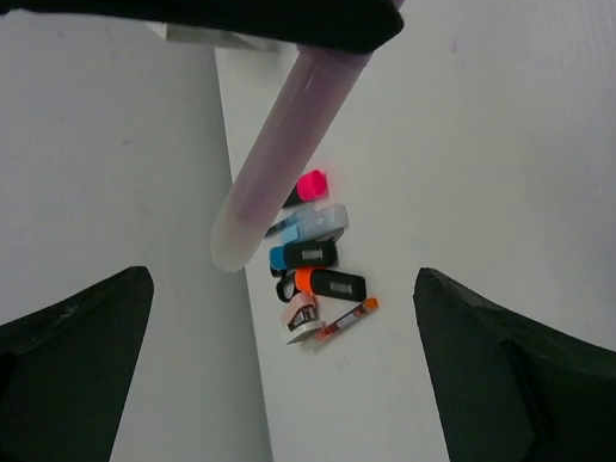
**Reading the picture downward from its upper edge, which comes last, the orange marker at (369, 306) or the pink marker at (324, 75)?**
the orange marker

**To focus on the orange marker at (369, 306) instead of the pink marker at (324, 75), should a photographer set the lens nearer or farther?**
farther

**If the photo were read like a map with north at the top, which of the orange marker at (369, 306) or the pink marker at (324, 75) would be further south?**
the orange marker

